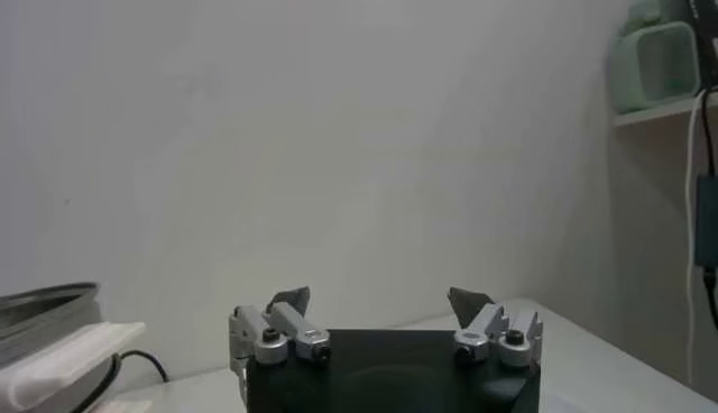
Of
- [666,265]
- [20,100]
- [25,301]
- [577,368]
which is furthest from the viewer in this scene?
[666,265]

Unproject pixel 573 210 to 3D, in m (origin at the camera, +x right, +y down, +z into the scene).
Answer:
(0.386, 0.004, 0.669)

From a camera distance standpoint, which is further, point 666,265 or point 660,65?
point 666,265

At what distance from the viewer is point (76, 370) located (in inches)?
8.06

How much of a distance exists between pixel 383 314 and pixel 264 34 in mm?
511

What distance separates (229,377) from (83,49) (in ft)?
1.86

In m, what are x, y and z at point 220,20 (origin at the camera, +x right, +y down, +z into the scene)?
(-0.230, -0.302, 0.588)

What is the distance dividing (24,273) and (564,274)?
92.5cm

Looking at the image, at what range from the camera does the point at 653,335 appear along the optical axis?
0.71 metres

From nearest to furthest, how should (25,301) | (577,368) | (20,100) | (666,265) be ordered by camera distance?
(25,301) → (577,368) → (20,100) → (666,265)

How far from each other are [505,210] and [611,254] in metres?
0.23

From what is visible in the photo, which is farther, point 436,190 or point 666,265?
point 666,265

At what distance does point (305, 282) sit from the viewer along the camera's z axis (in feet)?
2.06

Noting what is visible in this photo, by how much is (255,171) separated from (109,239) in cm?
26.2

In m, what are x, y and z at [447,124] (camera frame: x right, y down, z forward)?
(0.144, -0.145, 0.632)

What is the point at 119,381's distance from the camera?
60.8 centimetres

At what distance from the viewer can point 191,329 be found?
0.61 metres

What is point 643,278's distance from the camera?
69.5 cm

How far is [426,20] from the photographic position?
0.61 metres

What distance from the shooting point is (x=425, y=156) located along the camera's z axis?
0.63 m

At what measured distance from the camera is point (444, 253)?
2.130ft

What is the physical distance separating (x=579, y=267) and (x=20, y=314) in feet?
2.66

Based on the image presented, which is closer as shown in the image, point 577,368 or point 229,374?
point 577,368
